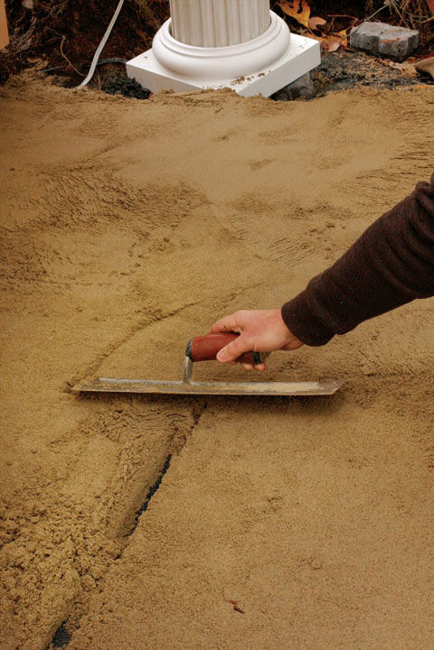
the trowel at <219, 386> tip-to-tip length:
0.43 m.
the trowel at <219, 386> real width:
0.09 m.
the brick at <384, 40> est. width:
0.08 m.
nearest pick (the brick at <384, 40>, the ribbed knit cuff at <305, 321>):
The ribbed knit cuff.
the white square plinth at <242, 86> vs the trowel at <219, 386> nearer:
The trowel.
